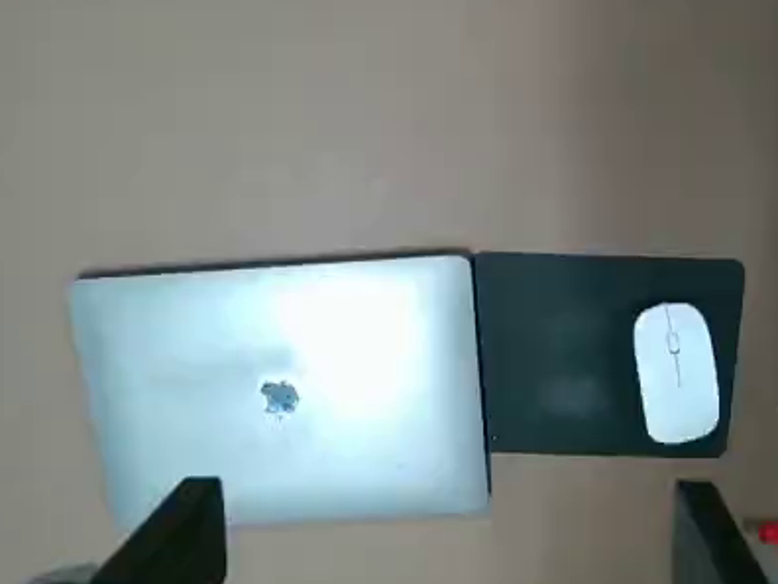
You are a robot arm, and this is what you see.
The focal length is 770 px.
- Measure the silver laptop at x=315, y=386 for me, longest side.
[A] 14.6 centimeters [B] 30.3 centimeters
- B
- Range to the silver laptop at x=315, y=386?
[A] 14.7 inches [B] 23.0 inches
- B
